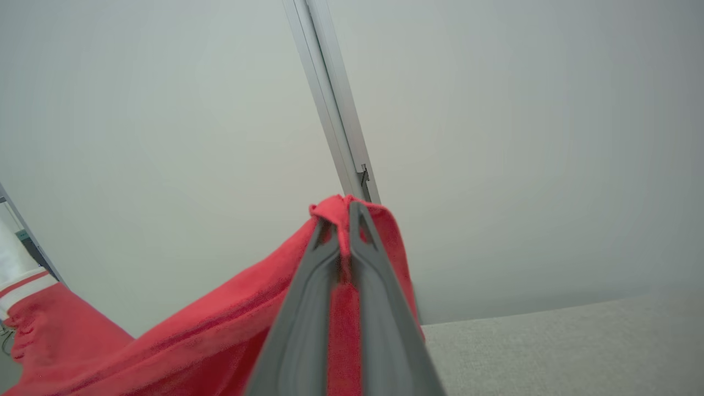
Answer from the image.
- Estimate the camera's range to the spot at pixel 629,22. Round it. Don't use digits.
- Thirty-five centimetres.
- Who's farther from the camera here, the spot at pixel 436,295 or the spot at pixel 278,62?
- The spot at pixel 436,295.
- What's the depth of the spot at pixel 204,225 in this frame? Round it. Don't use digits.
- Sixty-three centimetres.
